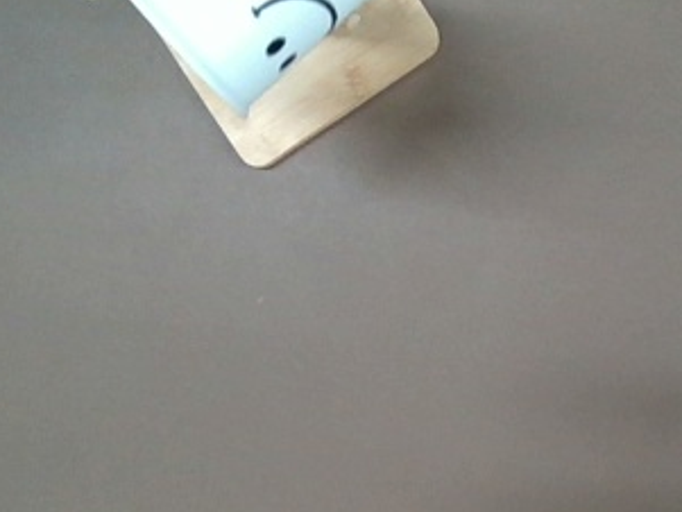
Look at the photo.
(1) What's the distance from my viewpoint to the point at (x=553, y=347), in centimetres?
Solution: Depth: 60.9 centimetres.
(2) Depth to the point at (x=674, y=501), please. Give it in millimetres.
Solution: Its depth is about 593 millimetres.
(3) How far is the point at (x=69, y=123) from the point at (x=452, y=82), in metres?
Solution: Close to 0.268 metres.
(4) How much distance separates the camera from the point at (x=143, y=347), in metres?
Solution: The point at (x=143, y=347) sits about 0.658 metres away.
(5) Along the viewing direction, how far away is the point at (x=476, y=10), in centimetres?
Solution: I'd estimate 61.8 centimetres.
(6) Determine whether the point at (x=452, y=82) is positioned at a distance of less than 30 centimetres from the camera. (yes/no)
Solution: no
